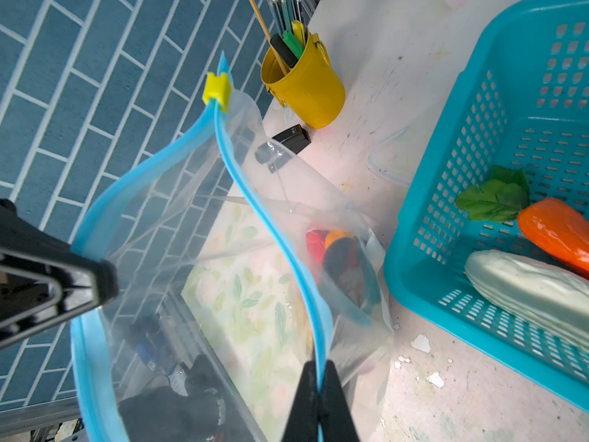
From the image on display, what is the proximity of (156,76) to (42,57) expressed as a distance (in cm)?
14.3

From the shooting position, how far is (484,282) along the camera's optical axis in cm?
22.1

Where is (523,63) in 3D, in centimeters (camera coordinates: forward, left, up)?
(22.3, -21.7, 14.0)

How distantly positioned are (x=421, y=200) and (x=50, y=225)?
58.6 cm

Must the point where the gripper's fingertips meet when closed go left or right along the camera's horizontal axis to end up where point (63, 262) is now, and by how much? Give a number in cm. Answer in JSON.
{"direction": "left", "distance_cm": 8.9}

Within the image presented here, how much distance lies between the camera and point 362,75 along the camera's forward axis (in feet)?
1.427

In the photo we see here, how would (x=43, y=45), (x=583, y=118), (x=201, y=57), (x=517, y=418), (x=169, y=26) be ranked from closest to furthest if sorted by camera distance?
(x=517, y=418) < (x=583, y=118) < (x=43, y=45) < (x=169, y=26) < (x=201, y=57)

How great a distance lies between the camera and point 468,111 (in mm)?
216

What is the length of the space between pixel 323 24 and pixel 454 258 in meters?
0.523

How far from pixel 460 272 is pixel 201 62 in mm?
569

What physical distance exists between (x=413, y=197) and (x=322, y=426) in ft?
0.648

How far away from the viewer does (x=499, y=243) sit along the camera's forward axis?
249mm

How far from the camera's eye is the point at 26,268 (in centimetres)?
9.0

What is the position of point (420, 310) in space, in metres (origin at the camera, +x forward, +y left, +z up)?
(0.190, -0.102, -0.067)

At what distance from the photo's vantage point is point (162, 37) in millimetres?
476

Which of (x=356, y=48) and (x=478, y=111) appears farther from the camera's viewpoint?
(x=356, y=48)

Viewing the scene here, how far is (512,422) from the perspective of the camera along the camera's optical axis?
0.208 m

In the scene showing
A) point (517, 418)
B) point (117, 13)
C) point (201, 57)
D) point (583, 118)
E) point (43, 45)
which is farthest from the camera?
point (201, 57)

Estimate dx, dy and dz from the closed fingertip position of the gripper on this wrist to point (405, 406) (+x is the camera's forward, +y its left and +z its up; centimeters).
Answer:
(17.4, -11.9, -14.4)

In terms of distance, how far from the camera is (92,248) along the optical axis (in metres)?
0.110

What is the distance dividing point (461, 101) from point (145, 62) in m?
0.507

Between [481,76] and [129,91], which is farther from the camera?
[129,91]

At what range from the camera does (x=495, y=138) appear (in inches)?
10.12

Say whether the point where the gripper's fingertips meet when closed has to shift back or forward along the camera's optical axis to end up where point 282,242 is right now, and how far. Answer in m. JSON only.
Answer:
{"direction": "back", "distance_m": 0.018}

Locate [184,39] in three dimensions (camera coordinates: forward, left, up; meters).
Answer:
(0.495, 0.199, 0.312)

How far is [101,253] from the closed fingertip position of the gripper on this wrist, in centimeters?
9.7

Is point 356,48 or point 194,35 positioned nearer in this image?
point 356,48
